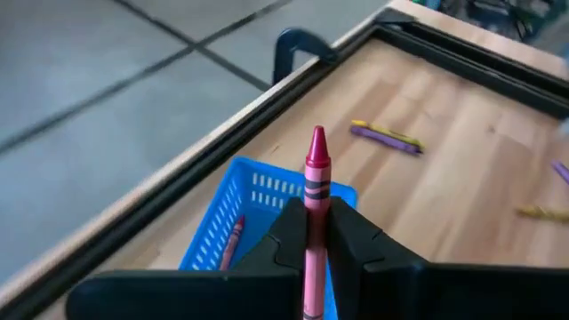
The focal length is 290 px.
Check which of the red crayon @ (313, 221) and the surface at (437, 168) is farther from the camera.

the surface at (437, 168)

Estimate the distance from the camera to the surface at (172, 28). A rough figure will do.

about 2.06 m

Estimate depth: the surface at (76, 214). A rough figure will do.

about 1.17 m

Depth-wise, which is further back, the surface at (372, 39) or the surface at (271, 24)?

the surface at (271, 24)

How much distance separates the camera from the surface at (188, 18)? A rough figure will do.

about 2.17 m

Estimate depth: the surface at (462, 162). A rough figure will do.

about 0.35 m

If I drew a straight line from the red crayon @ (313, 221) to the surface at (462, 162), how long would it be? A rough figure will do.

about 0.33 m

